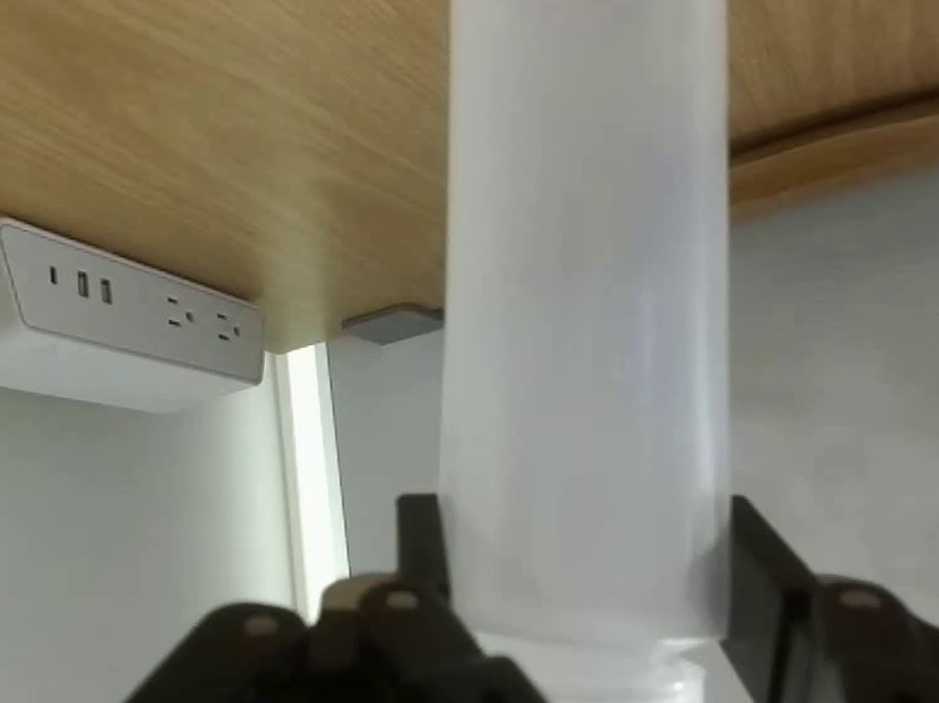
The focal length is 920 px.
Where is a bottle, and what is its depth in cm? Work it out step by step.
Position in the image: (587, 310)
Edge pixels: (444, 368), (727, 368)
Apparent size = 727 - 444 = 283 px
Physical size ≈ 4.6 cm
Depth = focal length · physical size / apparent size = 920 · 4.6 / 283 = 15.0 cm
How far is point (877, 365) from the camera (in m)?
0.524
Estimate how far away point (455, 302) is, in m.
0.155
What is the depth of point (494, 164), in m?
0.149
